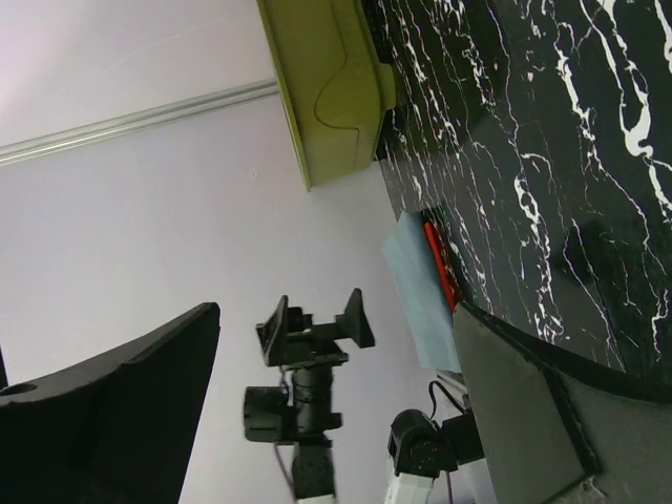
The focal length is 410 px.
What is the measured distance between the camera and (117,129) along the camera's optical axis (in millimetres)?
930

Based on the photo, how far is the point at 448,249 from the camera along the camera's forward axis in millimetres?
581

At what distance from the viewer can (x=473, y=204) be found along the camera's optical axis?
1.479 feet

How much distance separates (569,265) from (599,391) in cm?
26.6

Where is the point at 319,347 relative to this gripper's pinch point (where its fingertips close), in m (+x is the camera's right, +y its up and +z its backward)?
(-0.025, -0.101, -0.399)

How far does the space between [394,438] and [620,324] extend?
1.237ft

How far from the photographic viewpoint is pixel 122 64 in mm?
774

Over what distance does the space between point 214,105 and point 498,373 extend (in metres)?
0.99

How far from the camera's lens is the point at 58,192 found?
927 mm

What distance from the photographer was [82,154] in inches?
36.94

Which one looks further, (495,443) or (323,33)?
(323,33)

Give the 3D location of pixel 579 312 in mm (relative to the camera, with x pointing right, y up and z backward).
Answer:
(180, -42, -307)

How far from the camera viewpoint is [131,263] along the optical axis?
0.92 meters

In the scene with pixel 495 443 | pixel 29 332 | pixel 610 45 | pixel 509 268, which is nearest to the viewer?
pixel 495 443

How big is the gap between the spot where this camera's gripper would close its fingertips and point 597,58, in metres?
0.21

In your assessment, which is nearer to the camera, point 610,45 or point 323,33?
point 610,45

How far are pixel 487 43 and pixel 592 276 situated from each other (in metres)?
0.20

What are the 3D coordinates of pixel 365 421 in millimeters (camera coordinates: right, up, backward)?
(55, -355, -882)

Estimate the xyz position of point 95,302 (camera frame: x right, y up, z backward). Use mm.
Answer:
(-544, -103, -904)

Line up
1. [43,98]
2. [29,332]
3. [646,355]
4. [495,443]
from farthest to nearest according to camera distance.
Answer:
[29,332], [43,98], [646,355], [495,443]

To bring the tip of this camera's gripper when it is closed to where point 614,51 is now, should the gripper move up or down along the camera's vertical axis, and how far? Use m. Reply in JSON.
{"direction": "up", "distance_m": 0.126}

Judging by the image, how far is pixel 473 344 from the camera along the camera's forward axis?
0.13m

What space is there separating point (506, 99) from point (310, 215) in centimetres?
64.4

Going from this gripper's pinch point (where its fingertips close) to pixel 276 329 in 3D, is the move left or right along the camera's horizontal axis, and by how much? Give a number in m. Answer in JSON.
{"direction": "left", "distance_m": 0.074}

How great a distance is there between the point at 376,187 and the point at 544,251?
2.084ft

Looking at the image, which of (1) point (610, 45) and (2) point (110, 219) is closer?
(1) point (610, 45)

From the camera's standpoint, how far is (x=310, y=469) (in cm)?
54.3
